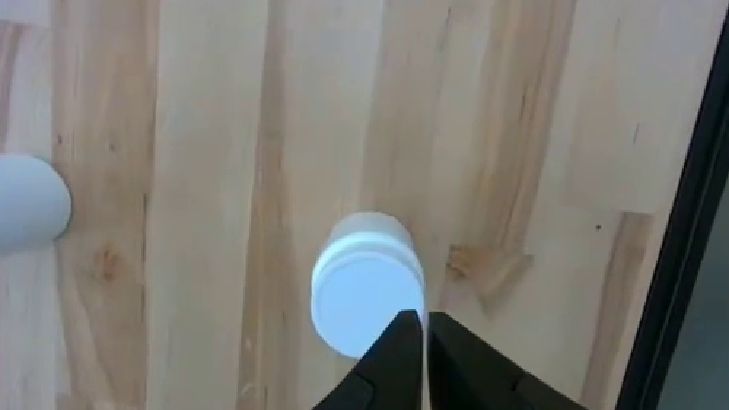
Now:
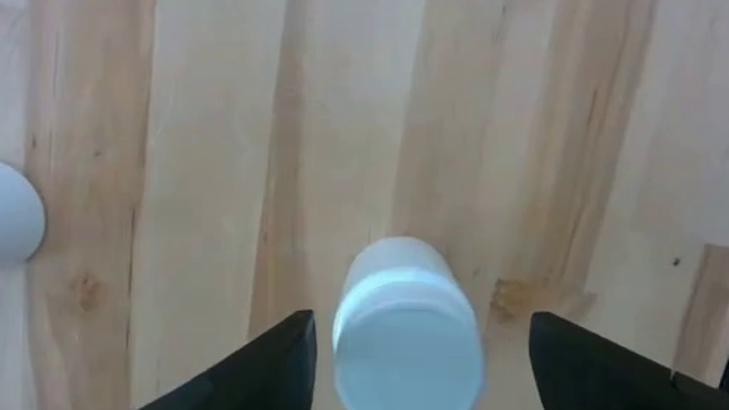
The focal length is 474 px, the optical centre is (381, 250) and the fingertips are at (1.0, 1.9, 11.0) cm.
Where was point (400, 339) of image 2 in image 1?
[361, 283]
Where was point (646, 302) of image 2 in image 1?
[574, 261]
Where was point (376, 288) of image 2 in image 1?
[345, 245]
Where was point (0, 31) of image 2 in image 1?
[29, 48]
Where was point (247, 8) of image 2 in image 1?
[235, 25]
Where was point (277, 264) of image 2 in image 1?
[267, 236]
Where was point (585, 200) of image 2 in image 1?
[521, 179]
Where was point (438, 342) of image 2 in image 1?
[389, 284]
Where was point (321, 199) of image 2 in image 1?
[302, 181]
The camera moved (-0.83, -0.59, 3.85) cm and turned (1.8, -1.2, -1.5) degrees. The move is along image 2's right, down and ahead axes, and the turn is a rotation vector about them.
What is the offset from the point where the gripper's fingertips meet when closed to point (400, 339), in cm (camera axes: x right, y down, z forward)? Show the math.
Match in image 1: (361, 283)
Lens distortion: small
Corrected for the turn = (361, 283) rotated by (-1.8, 1.2, 1.5) degrees = (370, 298)
Parallax in y = 298 − 339 = -41 px
Pixels from centre = 298 − 250 = 48 px
Depth = (focal length × move down − pixels from centre × move ahead) / parallax = (474 × (-0.59) − 48 × 3.85) / (-41) = (-279.66 − 184.8) / (-41) = -464.46 / (-41) = 11.3 cm
Right of the camera = (x − centre x) × depth / focal length = (400 − 381) × 11.3 / 474 = 0.5 cm
Down from the camera = (y − centre y) × depth / focal length = (339 − 250) × 11.3 / 474 = 2.1 cm
Offset = (right, down, depth) − fingertips = (0.5, 2.1, 11.3) − (1.0, 1.9, 11.0) = (-0.5, 0.2, 0.3) cm
Between the fingers? yes
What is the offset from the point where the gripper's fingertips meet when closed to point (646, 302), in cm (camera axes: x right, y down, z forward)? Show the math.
Match in image 1: (574, 261)
Lens distortion: small
Corrected for the turn = (574, 261) rotated by (-1.8, 1.2, 1.5) degrees = (585, 281)
Parallax in x = 585 − 646 = -61 px
Pixels from centre = 585 − 381 = 204 px
Depth = (focal length × move right − pixels from centre × move ahead) / parallax = (474 × (-0.83) − 204 × 3.85) / (-61) = (-393.42 − 785.4) / (-61) = -1178.82 / (-61) = 19.3 cm
Right of the camera = (x − centre x) × depth / focal length = (646 − 381) × 19.3 / 474 = 10.8 cm
Down from the camera = (y − centre y) × depth / focal length = (302 − 250) × 19.3 / 474 = 2.1 cm
Offset = (right, down, depth) − fingertips = (10.8, 2.1, 19.3) − (1.0, 1.9, 11.0) = (9.8, 0.2, 8.3) cm
Between the fingers? no
